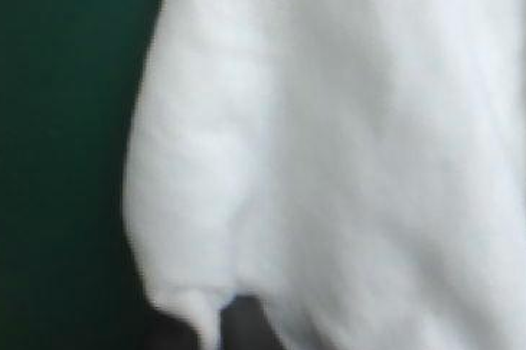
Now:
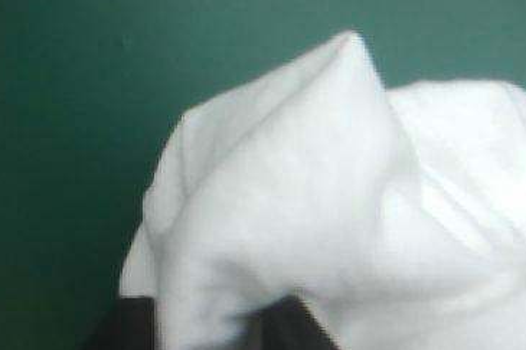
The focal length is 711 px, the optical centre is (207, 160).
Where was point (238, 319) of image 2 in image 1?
moved
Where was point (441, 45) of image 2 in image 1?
out of view
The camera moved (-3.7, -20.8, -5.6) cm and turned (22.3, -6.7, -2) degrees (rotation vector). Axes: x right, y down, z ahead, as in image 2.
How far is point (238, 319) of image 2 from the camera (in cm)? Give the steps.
Same point in image 1: it moved, so can't triangulate
Depth by eye: about 11.7 cm
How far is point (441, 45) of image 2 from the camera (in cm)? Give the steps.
Same point in image 1: out of view, so can't triangulate
Depth by eye: about 16.4 cm
